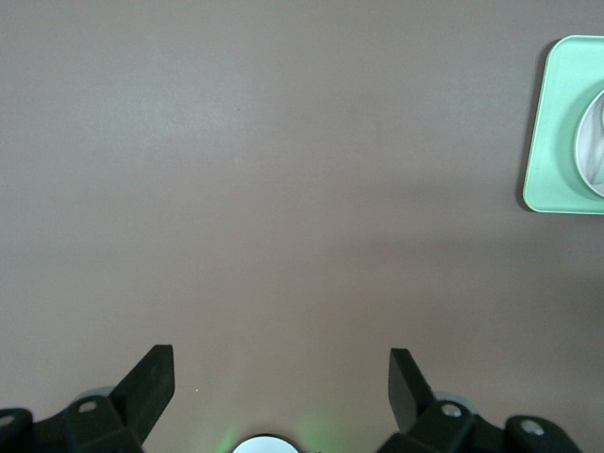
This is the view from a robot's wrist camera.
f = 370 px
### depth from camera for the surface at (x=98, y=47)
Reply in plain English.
Approximately 0.55 m.

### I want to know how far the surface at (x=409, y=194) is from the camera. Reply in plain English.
0.60 m or so.

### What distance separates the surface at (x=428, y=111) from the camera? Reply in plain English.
The surface at (x=428, y=111) sits about 0.57 m away.

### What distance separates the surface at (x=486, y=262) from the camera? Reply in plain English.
It's 0.62 m away.

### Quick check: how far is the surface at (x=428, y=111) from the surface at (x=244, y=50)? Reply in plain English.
Estimated: 0.30 m.

